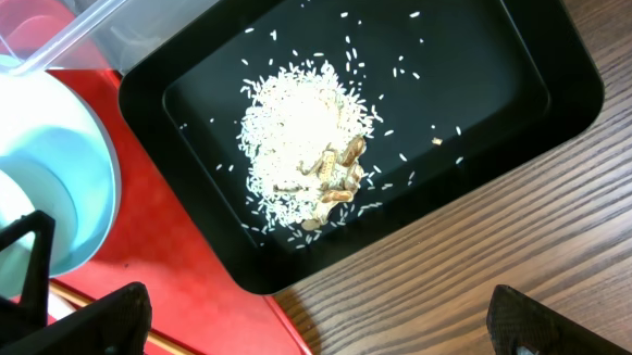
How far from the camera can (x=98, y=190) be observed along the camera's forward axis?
297 millimetres

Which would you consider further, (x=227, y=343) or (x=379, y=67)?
(x=227, y=343)

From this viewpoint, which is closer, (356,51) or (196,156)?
(356,51)

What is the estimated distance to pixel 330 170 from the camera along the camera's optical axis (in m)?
0.258

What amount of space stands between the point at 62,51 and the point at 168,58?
0.075 m

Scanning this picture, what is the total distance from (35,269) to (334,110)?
222 mm

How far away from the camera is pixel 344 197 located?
0.267 m

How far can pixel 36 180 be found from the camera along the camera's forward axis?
0.274 m

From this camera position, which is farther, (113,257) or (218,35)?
(113,257)

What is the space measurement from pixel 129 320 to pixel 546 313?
95mm

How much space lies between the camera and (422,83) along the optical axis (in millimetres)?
249

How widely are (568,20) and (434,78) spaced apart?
81 mm

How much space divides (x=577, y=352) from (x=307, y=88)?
223 mm

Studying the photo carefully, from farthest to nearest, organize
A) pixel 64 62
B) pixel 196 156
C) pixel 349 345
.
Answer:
pixel 349 345
pixel 196 156
pixel 64 62

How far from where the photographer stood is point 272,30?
25.4 cm

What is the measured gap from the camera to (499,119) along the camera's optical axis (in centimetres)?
24.8

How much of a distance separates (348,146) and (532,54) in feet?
0.455

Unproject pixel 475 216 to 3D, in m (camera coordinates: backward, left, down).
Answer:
(-0.268, -0.122, 0.030)

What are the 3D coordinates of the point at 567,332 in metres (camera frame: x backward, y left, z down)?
(-0.067, -0.048, 0.030)

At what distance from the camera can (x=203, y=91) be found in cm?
27.1

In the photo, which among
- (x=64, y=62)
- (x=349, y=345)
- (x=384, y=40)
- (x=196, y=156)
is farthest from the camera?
(x=349, y=345)

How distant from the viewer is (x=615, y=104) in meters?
0.237

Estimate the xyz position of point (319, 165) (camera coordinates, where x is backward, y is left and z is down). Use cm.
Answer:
(-25.8, -0.2, -0.9)
